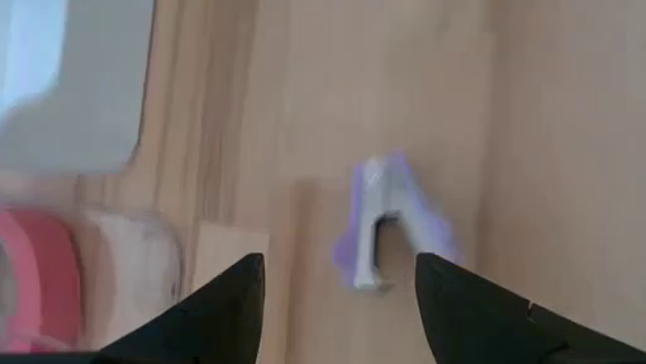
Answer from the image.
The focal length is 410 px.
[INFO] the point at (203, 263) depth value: 20.9 centimetres.
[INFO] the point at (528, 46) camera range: 16.9 centimetres.
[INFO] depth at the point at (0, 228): 22.4 centimetres.
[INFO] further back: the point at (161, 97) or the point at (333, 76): The point at (161, 97).
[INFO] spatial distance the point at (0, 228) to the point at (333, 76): 20.6 centimetres.
